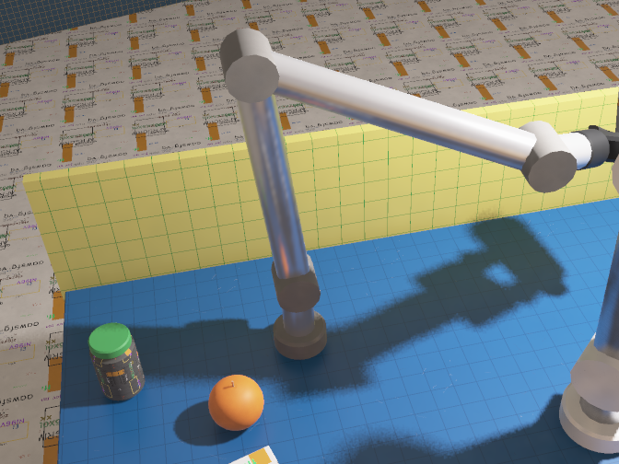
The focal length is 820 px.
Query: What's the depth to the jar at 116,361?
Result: The jar at 116,361 lies at roughly 111.0 centimetres from the camera.
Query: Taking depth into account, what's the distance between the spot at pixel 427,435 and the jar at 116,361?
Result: A straight line from the spot at pixel 427,435 to the jar at 116,361 would be 42.8 centimetres long.
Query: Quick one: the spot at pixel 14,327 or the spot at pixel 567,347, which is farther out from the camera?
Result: Comparing how far the spot at pixel 567,347 and the spot at pixel 14,327 are from the camera, the farther is the spot at pixel 14,327.
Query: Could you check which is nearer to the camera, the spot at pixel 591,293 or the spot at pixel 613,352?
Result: Measured from the camera, the closer of the spot at pixel 591,293 and the spot at pixel 613,352 is the spot at pixel 613,352.
